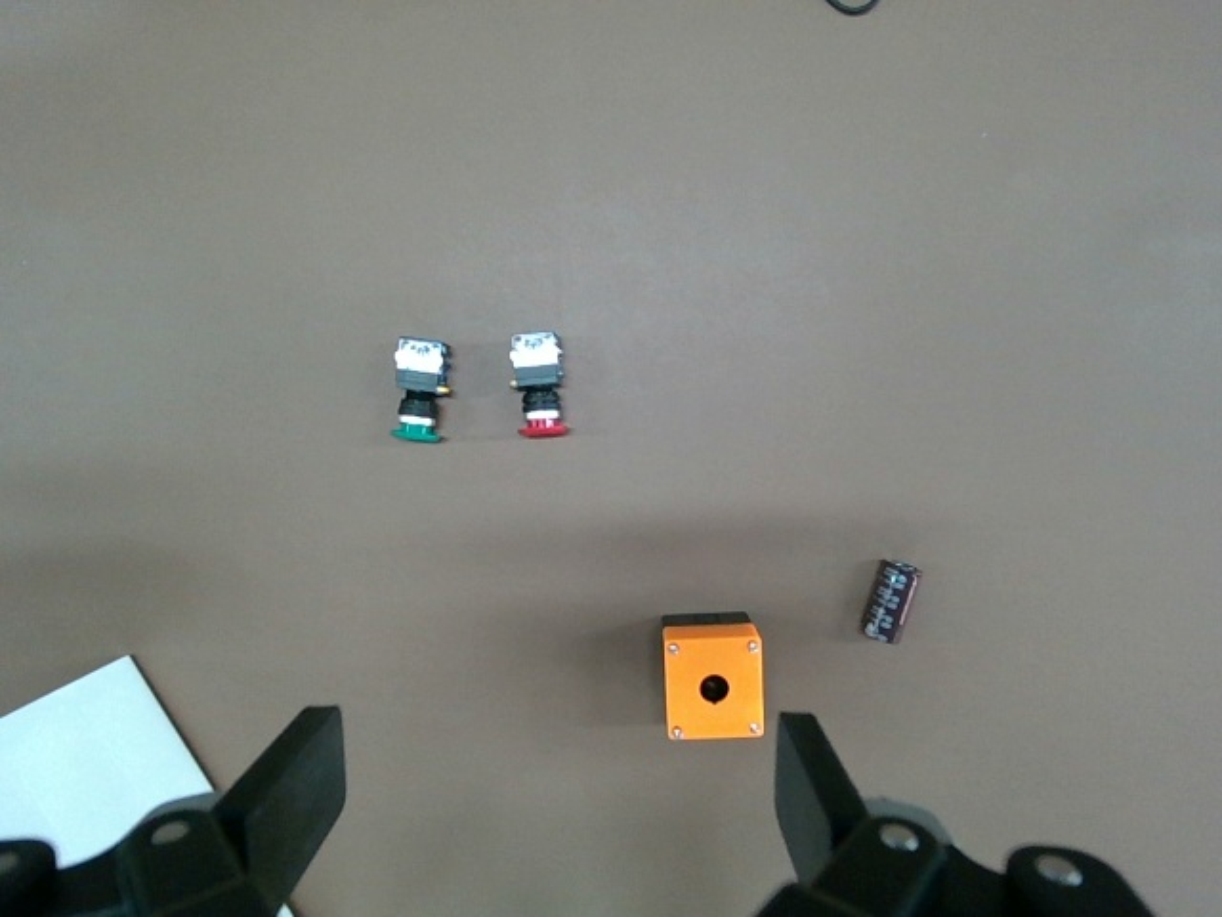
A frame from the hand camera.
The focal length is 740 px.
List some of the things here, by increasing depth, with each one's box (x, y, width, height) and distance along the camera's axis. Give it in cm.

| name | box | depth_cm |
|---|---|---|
| orange control box | [661, 613, 105, 128] | 54.9 |
| black cylindrical capacitor | [861, 560, 61, 84] | 58.4 |

